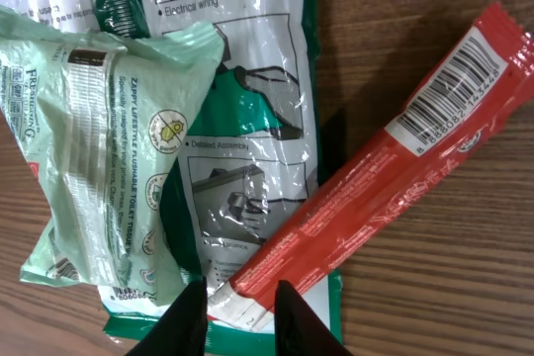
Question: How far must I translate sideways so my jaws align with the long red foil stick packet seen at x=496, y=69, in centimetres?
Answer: Maybe 6.8 centimetres to the right.

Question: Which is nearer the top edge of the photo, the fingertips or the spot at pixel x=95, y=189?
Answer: The spot at pixel x=95, y=189 is nearer the top of the photo than the fingertips.

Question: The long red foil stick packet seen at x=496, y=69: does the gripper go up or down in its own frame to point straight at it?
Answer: You'd move up.

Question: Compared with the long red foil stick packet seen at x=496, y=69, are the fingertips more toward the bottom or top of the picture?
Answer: The fingertips are nearer the bottom of the picture than the long red foil stick packet seen at x=496, y=69.

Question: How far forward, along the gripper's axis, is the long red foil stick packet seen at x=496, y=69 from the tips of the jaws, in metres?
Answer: Approximately 0.017 metres.

